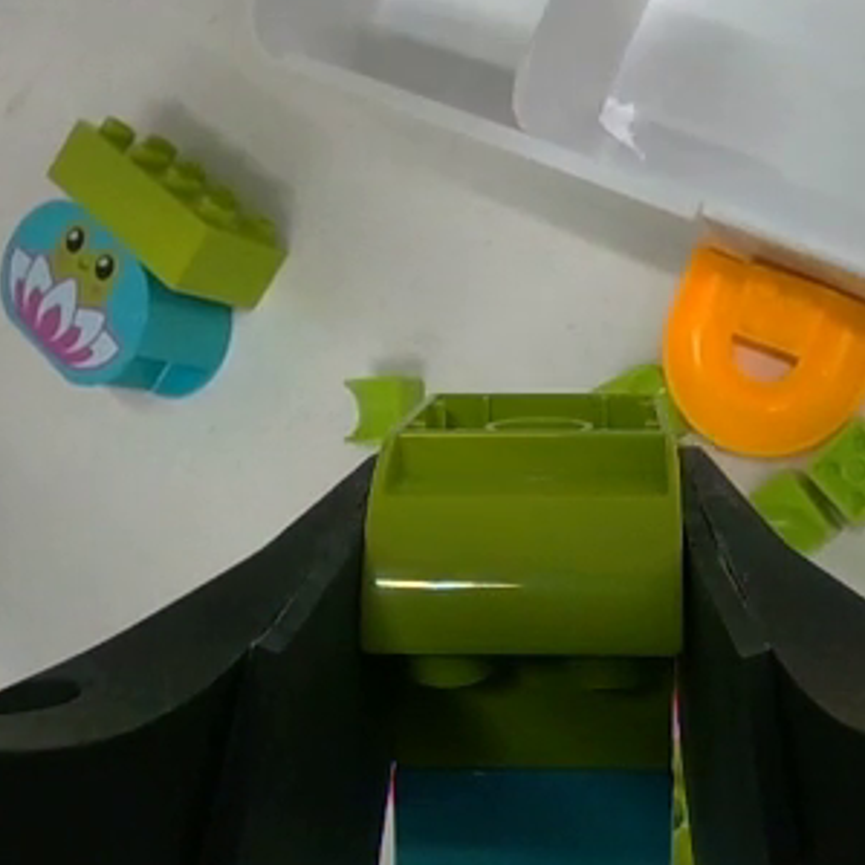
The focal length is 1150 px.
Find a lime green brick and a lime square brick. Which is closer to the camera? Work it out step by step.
Lime green brick: pixel (186, 224), depth ≈ 29.3 cm
Lime square brick: pixel (860, 470), depth ≈ 23.1 cm
Depths: 23.1 < 29.3
Closer to the camera: lime square brick
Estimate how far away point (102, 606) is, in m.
0.33
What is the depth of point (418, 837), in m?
0.13
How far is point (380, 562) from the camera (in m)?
0.11
